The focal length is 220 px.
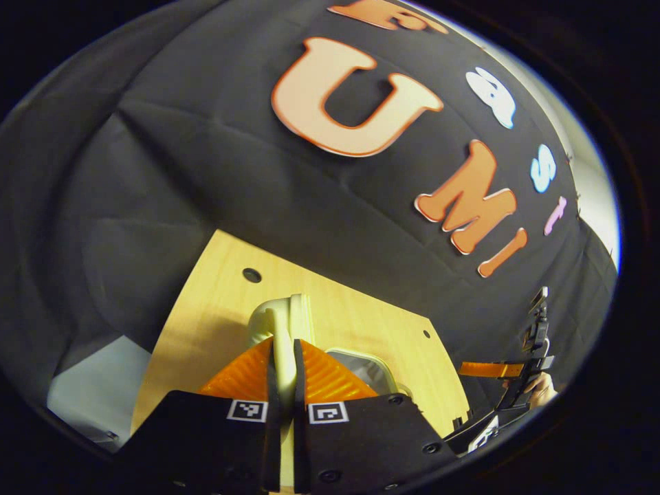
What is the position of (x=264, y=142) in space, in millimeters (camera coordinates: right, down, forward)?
(-137, -271, 429)

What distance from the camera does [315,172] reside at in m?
0.502

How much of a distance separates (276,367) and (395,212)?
555 mm

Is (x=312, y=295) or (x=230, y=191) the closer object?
(x=230, y=191)

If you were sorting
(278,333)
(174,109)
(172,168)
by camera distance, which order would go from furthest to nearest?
(172,168), (174,109), (278,333)

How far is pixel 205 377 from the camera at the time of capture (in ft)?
0.829

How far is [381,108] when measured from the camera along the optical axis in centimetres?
38.1

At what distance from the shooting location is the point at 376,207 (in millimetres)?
574

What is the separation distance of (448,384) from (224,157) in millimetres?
1155

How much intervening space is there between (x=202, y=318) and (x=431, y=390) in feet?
2.529

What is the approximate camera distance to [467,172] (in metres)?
0.483

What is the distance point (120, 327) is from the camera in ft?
1.712

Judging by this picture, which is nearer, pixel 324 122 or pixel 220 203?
pixel 324 122

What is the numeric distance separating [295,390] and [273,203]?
0.532 meters

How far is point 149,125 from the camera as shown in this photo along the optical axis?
29.8 cm

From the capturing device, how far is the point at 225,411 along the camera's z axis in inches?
2.05

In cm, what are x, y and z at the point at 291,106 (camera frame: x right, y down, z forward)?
(-6.3, -34.2, 37.4)
